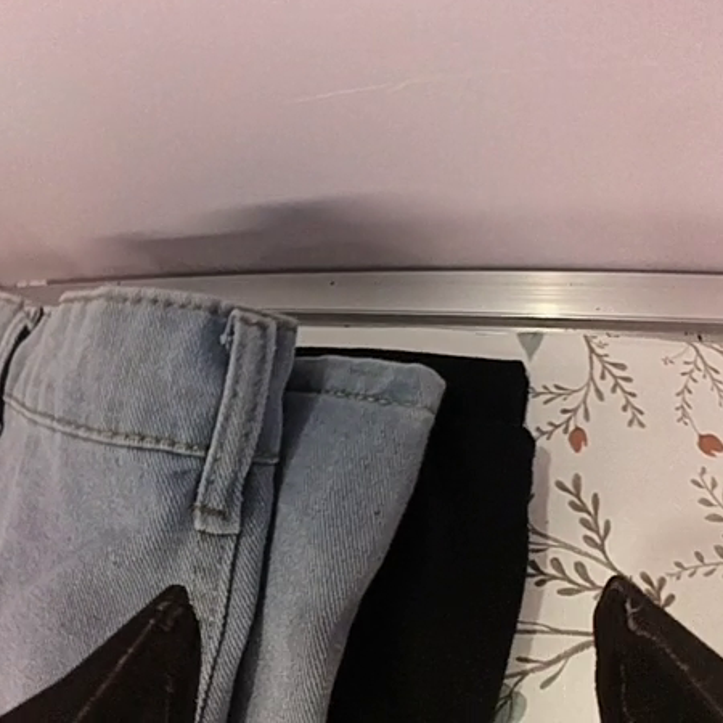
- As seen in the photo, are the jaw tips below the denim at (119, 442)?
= yes
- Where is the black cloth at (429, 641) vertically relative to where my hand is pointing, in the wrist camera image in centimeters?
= 4.2 down
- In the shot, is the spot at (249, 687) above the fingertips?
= no
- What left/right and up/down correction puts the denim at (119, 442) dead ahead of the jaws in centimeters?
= 7.2 to the left, 0.6 up
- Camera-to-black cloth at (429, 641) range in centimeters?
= 13.0
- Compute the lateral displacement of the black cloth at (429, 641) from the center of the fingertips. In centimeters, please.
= 1.0 to the right
